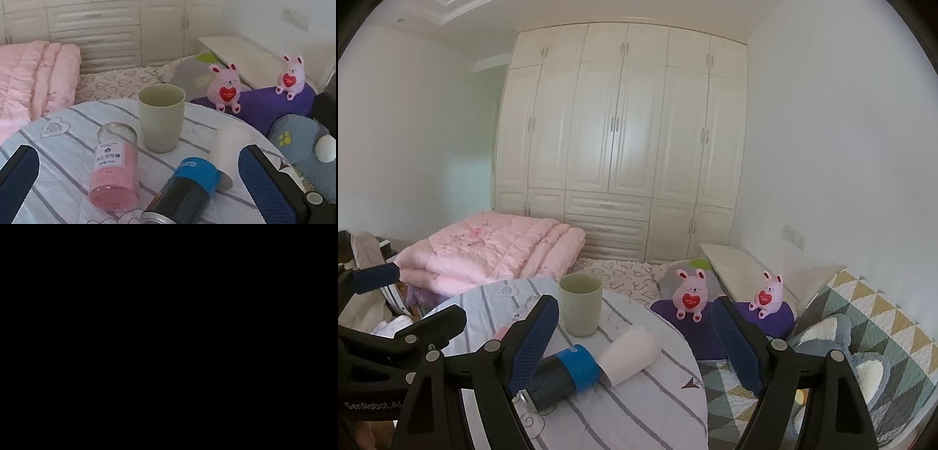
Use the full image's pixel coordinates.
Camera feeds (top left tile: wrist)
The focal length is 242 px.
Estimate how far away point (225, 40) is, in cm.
175.4
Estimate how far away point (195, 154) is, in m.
0.396
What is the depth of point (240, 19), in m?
1.824
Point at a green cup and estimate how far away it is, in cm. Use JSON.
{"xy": [162, 117], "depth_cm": 36.8}
